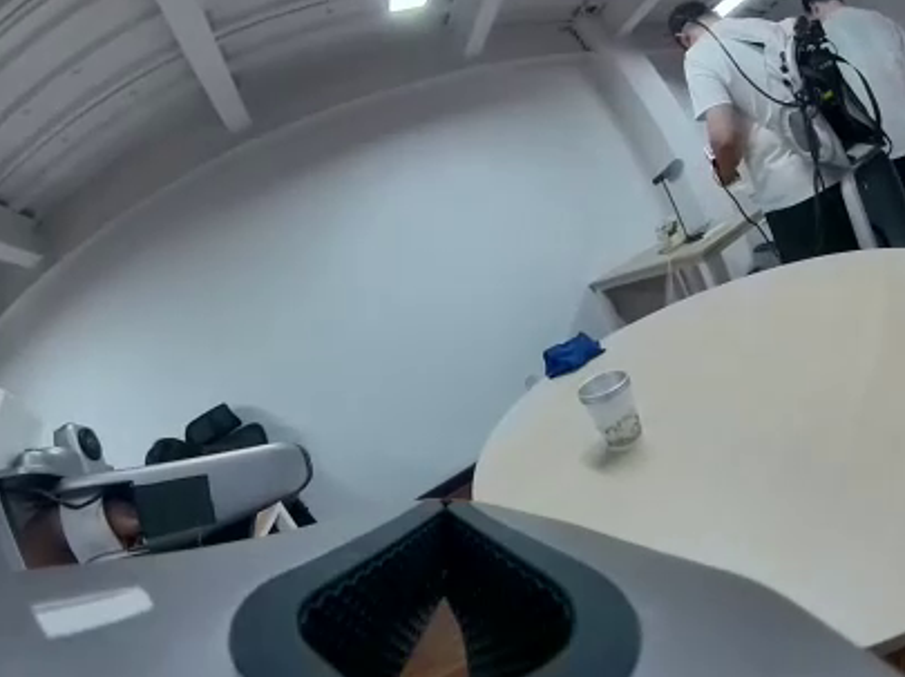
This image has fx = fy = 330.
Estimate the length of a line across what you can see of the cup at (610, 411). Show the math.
True size ≈ 10.0 cm
Opposite edges: (601, 374), (619, 446)
Size in the image = √((619 - 601)² + (446 - 374)²) = 74 px
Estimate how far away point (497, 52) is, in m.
2.065
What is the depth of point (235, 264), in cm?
175.7
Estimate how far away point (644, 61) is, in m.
2.230
